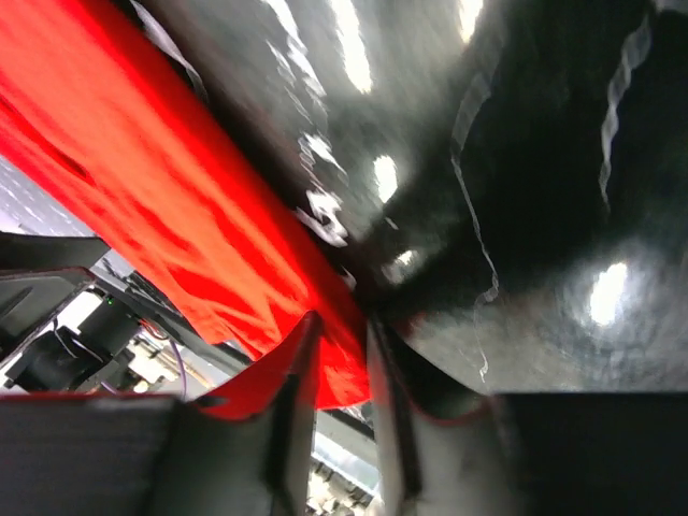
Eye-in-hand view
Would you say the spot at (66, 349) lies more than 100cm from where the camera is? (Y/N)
N.
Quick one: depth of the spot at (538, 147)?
Approximately 6.5cm.
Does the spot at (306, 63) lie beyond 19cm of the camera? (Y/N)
N.
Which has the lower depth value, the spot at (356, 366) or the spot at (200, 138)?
The spot at (200, 138).
